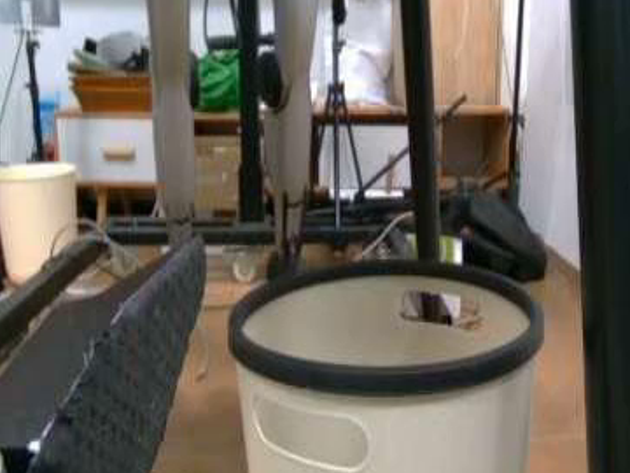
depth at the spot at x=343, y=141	2282mm.
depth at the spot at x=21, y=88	2615mm.
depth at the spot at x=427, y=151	910mm.
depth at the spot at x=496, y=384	332mm.
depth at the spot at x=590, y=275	311mm.
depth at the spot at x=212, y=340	1532mm.
